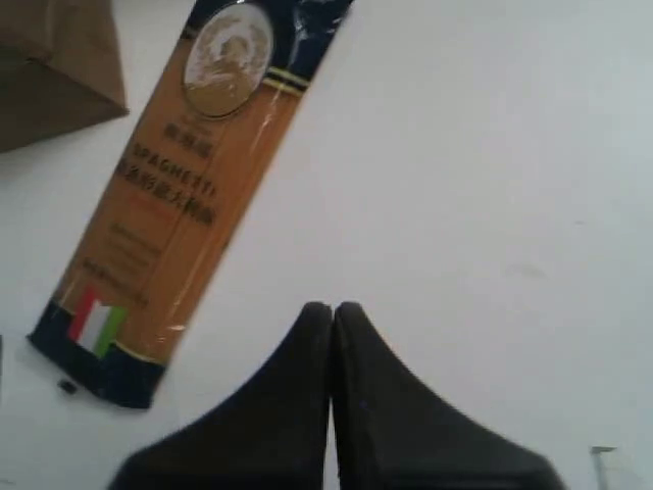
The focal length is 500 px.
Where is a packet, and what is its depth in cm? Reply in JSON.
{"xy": [235, 82], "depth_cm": 29.7}
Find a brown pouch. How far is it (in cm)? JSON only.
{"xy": [59, 56], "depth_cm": 28.2}
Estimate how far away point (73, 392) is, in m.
0.32
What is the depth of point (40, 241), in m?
0.34
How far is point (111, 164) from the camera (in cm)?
33.1
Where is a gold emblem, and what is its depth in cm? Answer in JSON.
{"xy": [230, 56], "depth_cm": 30.0}
